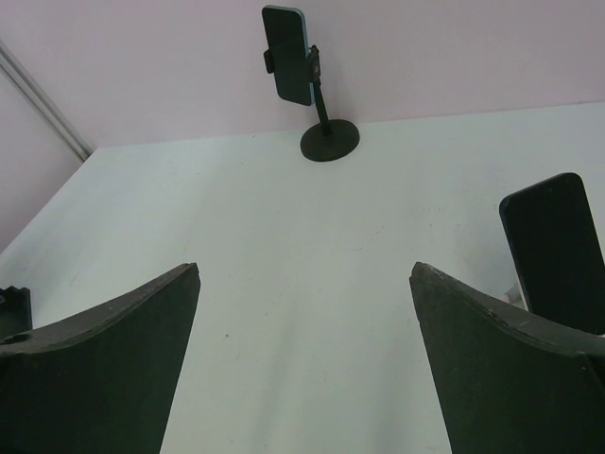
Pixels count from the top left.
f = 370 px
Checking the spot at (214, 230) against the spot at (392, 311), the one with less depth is the spot at (392, 311).
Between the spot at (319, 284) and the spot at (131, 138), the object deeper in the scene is the spot at (131, 138).
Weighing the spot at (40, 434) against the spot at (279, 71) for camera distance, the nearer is the spot at (40, 434).
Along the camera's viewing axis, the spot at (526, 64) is 56.5 cm out.
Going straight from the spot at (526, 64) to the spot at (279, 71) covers 38.2 cm.
